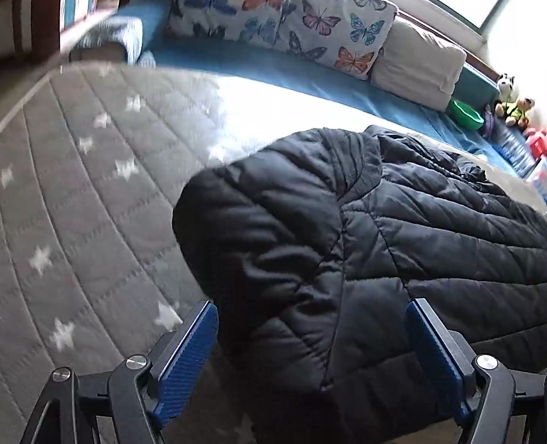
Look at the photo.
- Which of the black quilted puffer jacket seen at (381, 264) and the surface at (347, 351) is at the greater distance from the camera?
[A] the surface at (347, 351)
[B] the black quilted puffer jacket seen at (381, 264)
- B
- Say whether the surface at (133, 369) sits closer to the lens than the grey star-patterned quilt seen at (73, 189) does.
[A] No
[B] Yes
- B
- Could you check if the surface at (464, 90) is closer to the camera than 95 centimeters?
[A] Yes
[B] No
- B
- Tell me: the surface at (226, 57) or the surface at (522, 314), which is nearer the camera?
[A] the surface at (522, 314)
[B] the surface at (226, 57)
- A
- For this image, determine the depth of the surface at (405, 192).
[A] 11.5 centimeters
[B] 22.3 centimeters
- B
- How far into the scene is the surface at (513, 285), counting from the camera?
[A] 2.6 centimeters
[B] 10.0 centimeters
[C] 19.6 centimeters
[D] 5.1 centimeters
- C
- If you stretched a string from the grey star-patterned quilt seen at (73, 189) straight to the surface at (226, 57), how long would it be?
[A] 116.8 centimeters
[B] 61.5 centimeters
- A
